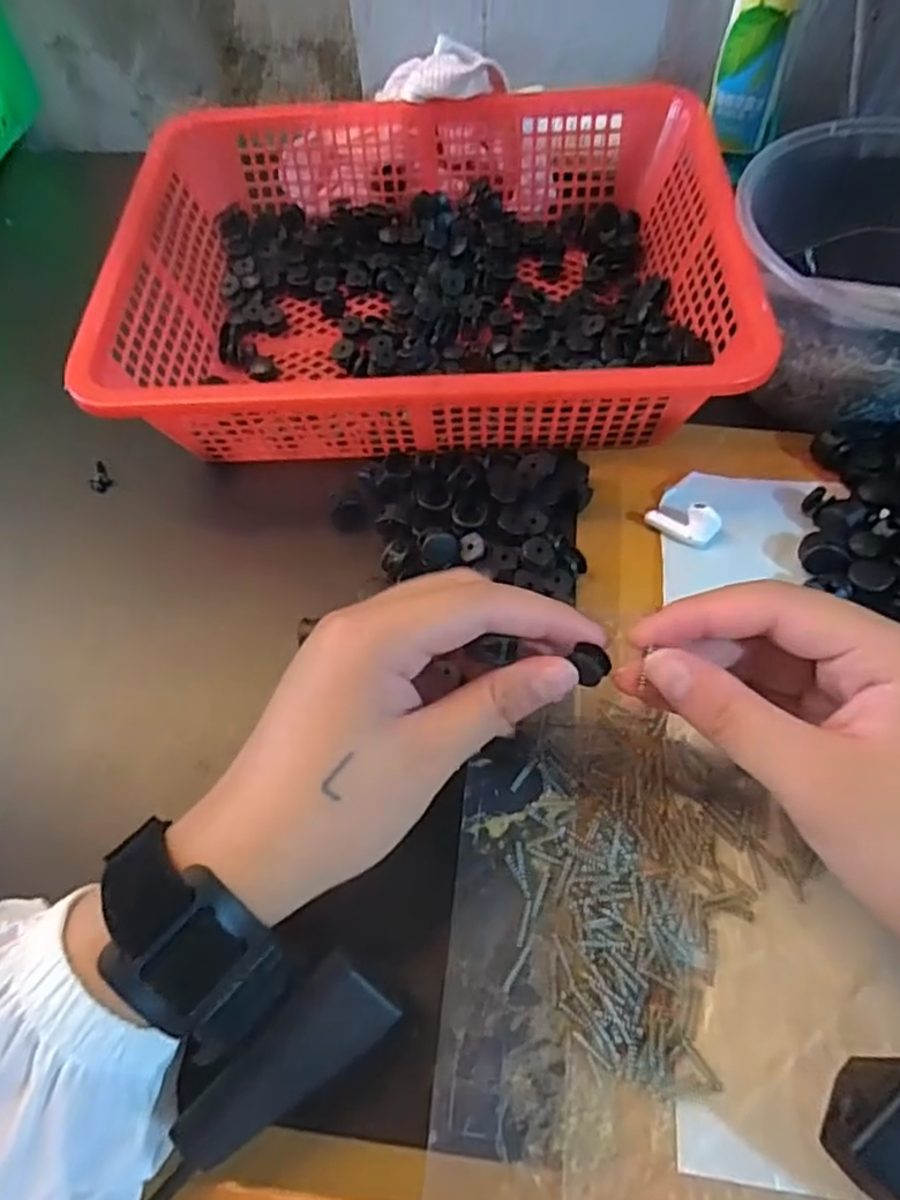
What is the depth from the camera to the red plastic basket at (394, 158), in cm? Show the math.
Edges: (62, 372), (780, 332)
True size parallel to the image plane: about 37.8 cm
Size in the image = sqrt((780 - 62)^2 + (372 - 332)^2) = 719 px
Focal length: about 710 px
Depth = focal length * true size / size in the image = 710 * 37.8 / 719 = 37.3 cm
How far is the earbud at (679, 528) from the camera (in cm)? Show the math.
Edges: (647, 526), (720, 516)
True size parallel to the image plane: about 3.4 cm
Size in the image = sqrt((720 - 647)^2 + (526 - 516)^2) = 74 px
Depth = focal length * true size / size in the image = 710 * 3.4 / 74 = 32.6 cm
